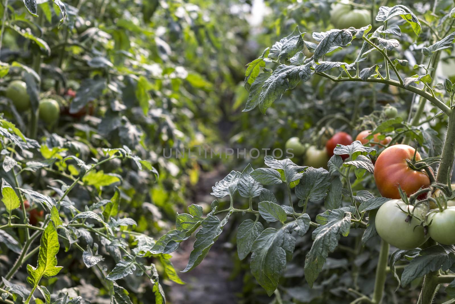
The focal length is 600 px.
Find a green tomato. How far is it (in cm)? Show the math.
Position in the image: (398, 224)
Edges: (379, 208), (423, 243)
Apparent size = sqrt((423 - 379)^2 + (243 - 208)^2) = 56 px
Physical size: about 7.5 cm
Distance from the camera = focal length * physical size / apparent size = 600 * 7.5 / 56 = 80.4 cm
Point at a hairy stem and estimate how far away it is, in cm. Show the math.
Position in the image: (398, 85)
Edges: (317, 73), (451, 109)
Apparent size = sqrt((451 - 317)^2 + (109 - 73)^2) = 139 px
Physical size: about 19.9 cm
Distance from the camera = focal length * physical size / apparent size = 600 * 19.9 / 139 = 85.9 cm
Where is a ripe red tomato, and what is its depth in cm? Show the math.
Position in the image: (398, 172)
Edges: (384, 149), (411, 193)
Apparent size = sqrt((411 - 384)^2 + (193 - 149)^2) = 52 px
Physical size: about 7.7 cm
Distance from the camera = focal length * physical size / apparent size = 600 * 7.7 / 52 = 88.8 cm
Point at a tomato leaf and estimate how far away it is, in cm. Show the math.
Position in the image: (326, 240)
Edges: (306, 281), (342, 208)
Apparent size = sqrt((342 - 306)^2 + (281 - 208)^2) = 81 px
Physical size: about 10.8 cm
Distance from the camera = focal length * physical size / apparent size = 600 * 10.8 / 81 = 80.0 cm
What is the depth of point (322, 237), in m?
0.811
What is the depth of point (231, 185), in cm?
92.4
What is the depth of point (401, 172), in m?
0.877
